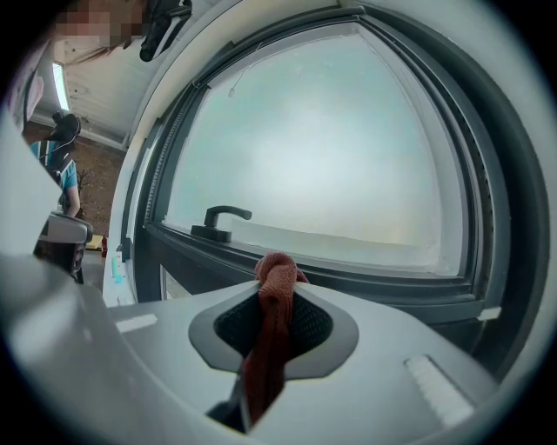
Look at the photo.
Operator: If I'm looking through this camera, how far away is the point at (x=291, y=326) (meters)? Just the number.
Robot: 0.083
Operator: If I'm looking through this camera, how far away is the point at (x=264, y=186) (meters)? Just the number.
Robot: 0.240
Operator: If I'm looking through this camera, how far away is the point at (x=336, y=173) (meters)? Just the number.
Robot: 0.186
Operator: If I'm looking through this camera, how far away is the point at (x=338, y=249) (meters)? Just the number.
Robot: 0.173
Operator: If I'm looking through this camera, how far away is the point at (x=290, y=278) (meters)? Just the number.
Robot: 0.092
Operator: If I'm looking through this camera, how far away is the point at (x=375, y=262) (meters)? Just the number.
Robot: 0.147
